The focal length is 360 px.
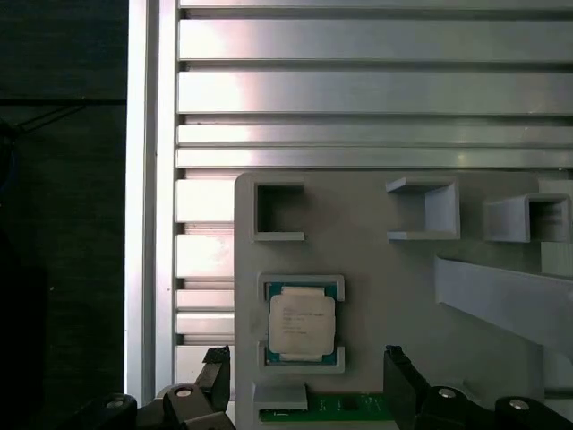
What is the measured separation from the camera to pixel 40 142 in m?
1.12

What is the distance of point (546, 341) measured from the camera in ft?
0.48

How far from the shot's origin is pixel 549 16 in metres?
0.26

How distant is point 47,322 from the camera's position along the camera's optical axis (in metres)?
1.09

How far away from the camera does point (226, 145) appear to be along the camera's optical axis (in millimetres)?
261

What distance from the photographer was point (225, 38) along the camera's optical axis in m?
0.26

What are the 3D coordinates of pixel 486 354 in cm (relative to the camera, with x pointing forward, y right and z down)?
(24.8, 14.3, 9.6)

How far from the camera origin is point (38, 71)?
3.729 ft

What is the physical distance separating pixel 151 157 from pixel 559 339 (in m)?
0.26

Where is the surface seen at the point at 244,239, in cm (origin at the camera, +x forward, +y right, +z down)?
(25.1, -2.8, 1.5)

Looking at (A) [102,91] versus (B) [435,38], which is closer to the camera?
(B) [435,38]

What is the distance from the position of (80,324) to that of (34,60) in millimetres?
861

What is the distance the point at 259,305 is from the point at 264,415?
69 millimetres

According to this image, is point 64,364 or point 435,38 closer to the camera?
point 435,38

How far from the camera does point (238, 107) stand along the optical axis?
26.1 cm

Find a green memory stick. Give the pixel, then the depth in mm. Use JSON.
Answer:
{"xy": [327, 407], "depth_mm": 230}

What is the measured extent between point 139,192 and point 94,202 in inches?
39.06
